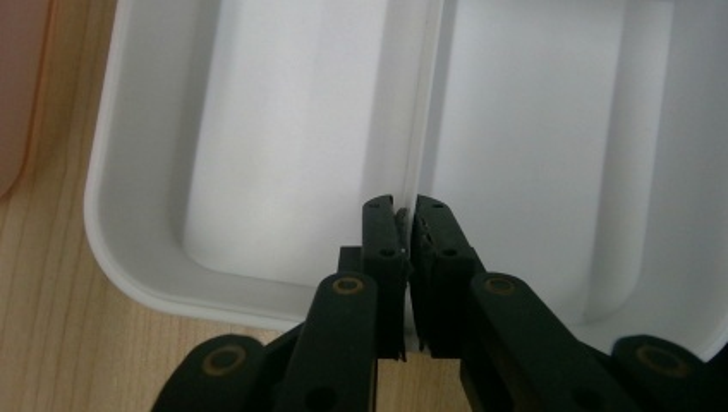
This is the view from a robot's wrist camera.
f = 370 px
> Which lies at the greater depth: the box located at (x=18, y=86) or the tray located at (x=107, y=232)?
The box, I'd say.
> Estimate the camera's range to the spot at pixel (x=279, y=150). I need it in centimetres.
About 11.9cm.
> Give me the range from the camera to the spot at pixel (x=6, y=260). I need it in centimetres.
Depth: 11.9cm.
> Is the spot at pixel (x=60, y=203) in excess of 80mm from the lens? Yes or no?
Yes
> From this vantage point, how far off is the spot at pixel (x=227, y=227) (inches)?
4.6in, roughly.
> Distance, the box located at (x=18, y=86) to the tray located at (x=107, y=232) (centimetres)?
The distance is about 6.7cm.
